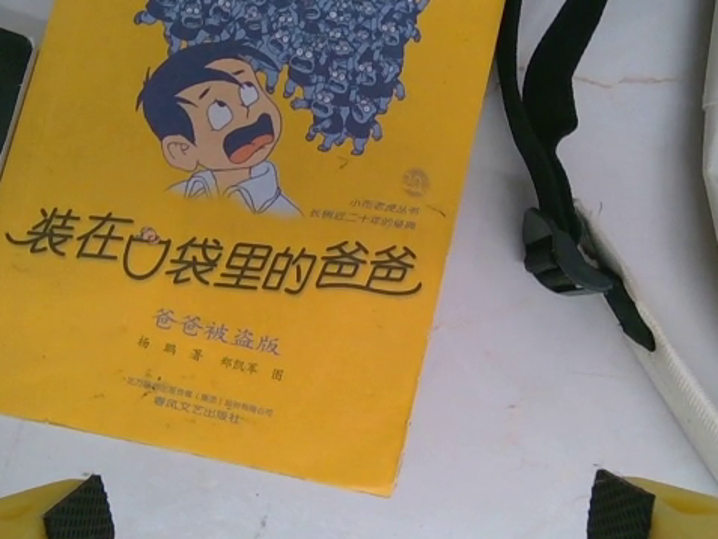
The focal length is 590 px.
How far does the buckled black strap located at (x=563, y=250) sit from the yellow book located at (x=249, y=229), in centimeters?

Approx. 10.2 centimeters.

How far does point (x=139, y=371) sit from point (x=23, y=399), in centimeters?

Approx. 3.5 centimeters.

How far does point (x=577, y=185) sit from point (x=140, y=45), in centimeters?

Approx. 16.5 centimeters.

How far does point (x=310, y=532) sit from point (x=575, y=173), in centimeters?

Approx. 16.7 centimeters.

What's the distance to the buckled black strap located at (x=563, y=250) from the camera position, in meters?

Approx. 0.194 meters.

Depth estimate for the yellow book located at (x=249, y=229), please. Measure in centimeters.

Approx. 19.0 centimeters.

